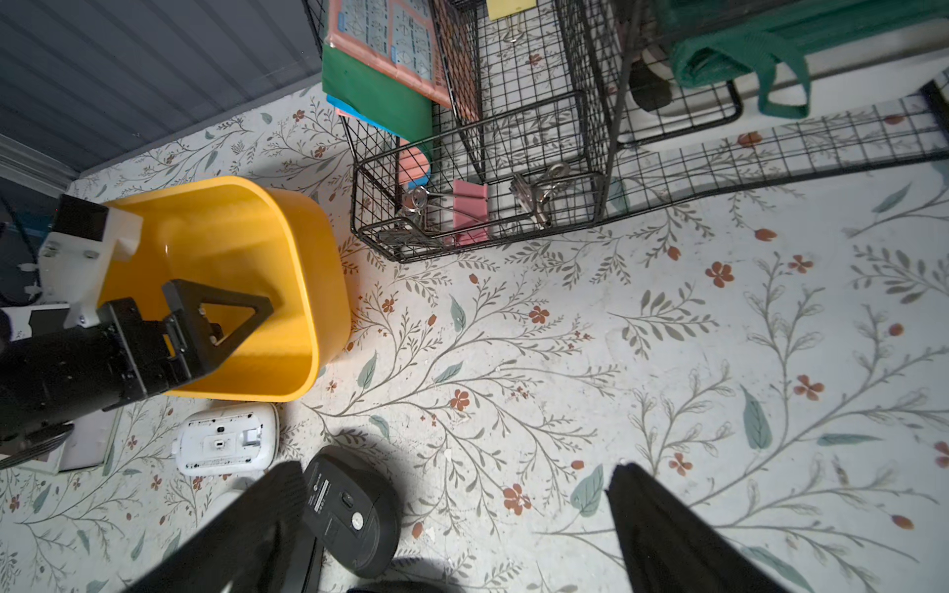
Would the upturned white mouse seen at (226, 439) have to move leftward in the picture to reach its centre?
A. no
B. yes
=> A.
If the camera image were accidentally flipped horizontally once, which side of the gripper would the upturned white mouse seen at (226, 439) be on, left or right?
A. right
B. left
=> A.
